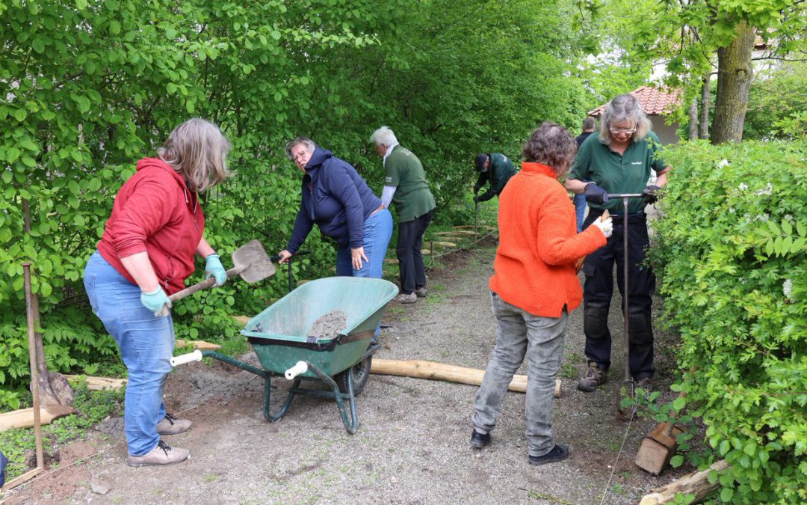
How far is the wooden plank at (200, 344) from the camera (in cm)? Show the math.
Edges: (175, 342), (221, 346)
Actual span ≈ 37.2 cm
Span in the image = sqrt((221 - 175)^2 + (346 - 342)^2) = 46 px
Focal length ≈ 640 px
Depth = focal length * actual span / span in the image = 640 * 37.2 / 46 = 517.6 cm
